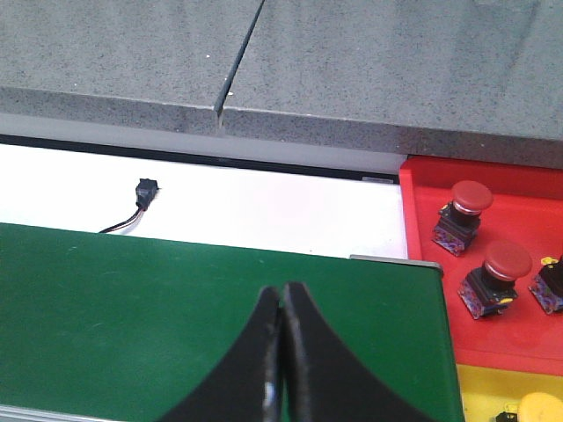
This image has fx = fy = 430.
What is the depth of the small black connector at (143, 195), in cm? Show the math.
Real size ≈ 3.5 cm
Edges: (138, 206), (151, 179)
Size in pixels = √((151 - 138)² + (206 - 179)²) = 30 px
Distance = focal length · real size / size in pixels = 430 · 3.5 / 30 = 50.2 cm
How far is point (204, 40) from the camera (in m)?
0.57
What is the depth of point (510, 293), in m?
0.37
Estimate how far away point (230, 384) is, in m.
0.07
